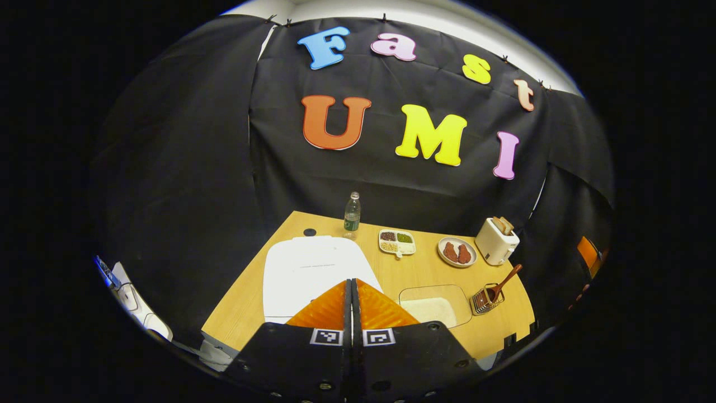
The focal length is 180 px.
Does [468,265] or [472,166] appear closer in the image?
[468,265]

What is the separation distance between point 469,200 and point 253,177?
3.702 ft

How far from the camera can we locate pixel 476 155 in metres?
0.71

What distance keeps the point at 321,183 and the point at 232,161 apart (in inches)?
18.12

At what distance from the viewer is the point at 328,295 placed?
0.365ft

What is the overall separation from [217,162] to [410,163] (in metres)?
0.88

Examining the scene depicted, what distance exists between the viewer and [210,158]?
0.55 m

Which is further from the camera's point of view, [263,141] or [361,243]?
[263,141]

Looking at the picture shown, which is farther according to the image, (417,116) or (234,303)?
(417,116)

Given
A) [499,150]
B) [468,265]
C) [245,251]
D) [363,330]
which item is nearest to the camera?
[363,330]

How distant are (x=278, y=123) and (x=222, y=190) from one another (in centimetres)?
44.4

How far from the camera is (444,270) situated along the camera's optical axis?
55.4 cm

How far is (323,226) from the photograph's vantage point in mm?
738

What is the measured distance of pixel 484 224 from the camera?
0.66 m

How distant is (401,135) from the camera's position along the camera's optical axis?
2.419 feet

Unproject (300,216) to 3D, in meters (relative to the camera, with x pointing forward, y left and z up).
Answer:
(0.782, 0.254, -0.070)

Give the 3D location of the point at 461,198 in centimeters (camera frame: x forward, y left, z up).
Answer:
(79.9, -53.8, 2.2)

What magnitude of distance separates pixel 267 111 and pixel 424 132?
0.76 meters

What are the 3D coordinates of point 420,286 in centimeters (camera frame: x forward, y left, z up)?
(47.7, -20.3, -30.0)

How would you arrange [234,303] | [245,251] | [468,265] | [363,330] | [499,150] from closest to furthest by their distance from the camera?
[363,330], [234,303], [468,265], [499,150], [245,251]

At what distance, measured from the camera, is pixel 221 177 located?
62.7 centimetres

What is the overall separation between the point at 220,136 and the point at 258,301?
73.6cm

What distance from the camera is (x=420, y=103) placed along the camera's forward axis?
2.168ft
